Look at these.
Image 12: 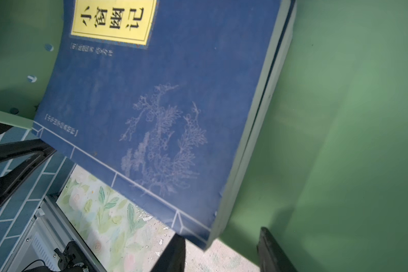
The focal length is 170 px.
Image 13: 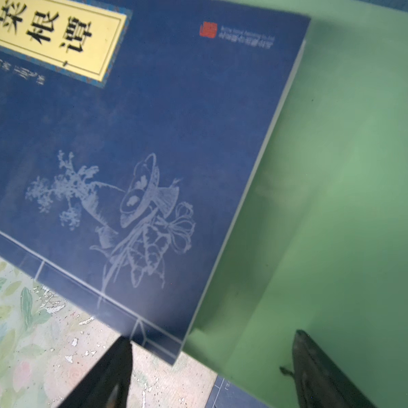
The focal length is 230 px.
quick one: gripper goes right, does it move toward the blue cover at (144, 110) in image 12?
No.
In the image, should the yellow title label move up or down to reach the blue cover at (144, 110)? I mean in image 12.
down
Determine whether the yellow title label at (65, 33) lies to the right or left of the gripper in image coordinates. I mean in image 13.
left
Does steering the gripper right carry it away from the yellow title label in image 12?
Yes.
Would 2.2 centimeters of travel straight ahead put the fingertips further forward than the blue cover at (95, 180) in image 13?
No.
